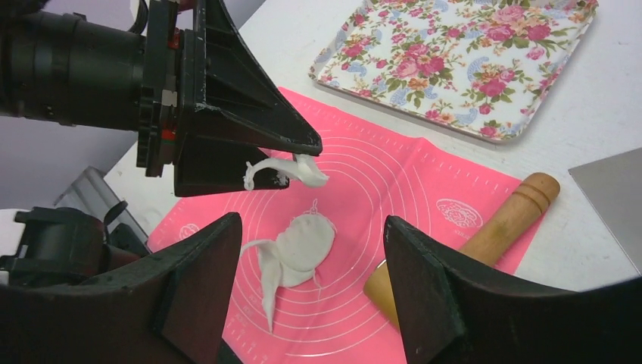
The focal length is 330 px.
Edge to edge, the thin white dumpling wrapper located at [303, 243] spans 7 centimetres.
Seen from the camera, the thin white dumpling wrapper located at [303, 243] lies at a depth of 37 centimetres.
